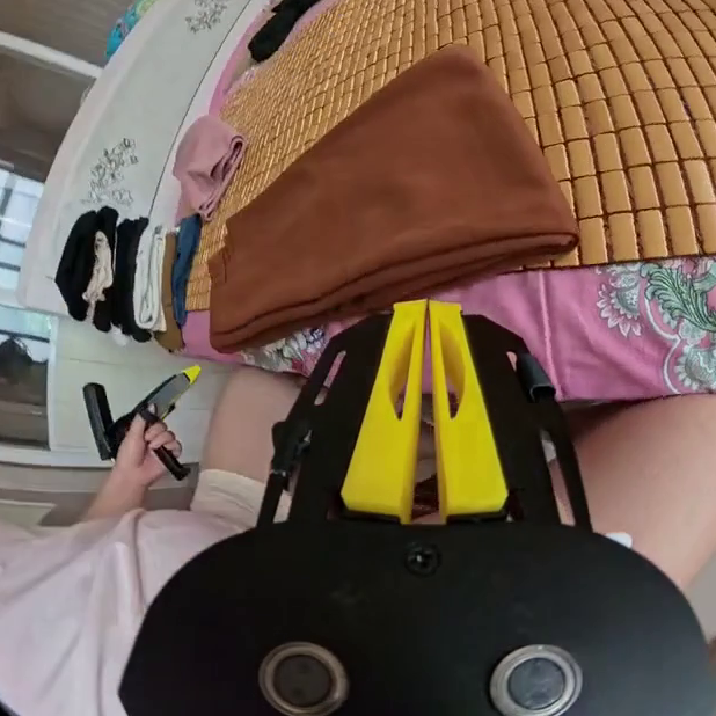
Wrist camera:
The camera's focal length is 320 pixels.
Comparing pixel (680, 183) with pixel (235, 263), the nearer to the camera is pixel (680, 183).
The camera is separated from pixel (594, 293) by 18 cm.
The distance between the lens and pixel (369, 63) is 38 cm.
